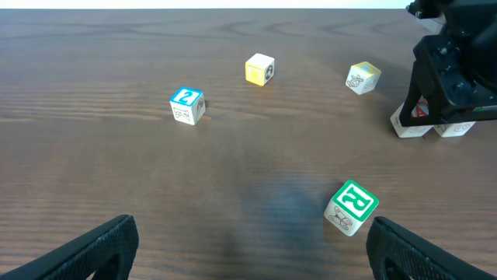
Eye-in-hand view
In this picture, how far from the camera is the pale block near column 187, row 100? 28.7 cm or so.
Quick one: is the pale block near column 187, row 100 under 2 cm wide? no
